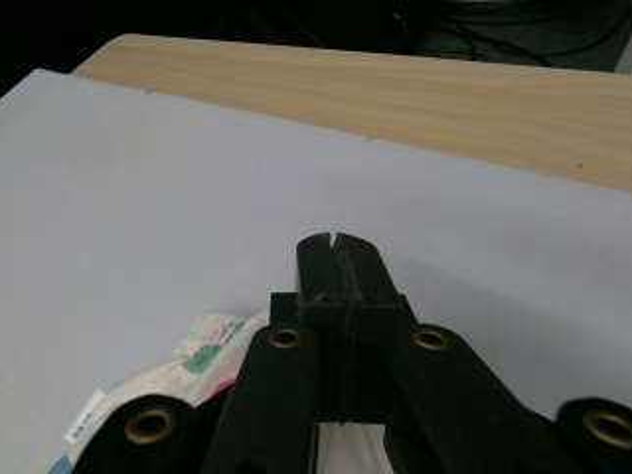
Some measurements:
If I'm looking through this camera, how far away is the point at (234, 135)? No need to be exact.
26 centimetres
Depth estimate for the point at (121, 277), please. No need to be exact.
22 centimetres
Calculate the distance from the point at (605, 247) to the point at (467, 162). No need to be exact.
6 centimetres
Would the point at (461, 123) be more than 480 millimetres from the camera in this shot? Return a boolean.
false
